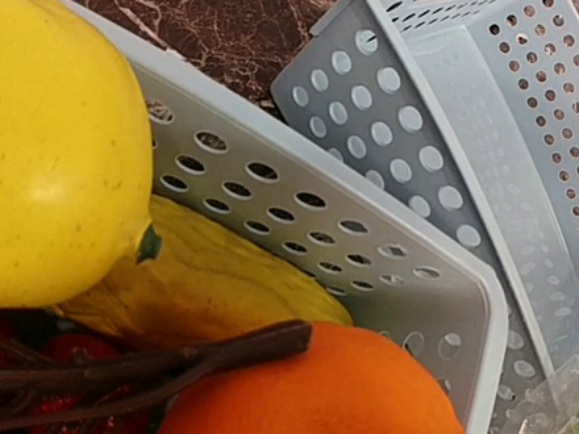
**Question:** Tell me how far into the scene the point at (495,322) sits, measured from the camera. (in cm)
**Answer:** 12.3 centimeters

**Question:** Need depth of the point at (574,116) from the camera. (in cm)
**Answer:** 26.7 centimeters

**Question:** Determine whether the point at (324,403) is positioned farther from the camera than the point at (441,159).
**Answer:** No

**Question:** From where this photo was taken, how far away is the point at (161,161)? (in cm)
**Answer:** 12.0 centimeters

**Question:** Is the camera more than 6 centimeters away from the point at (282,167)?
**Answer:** Yes

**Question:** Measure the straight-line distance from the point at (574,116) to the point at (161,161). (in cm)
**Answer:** 28.1 centimeters

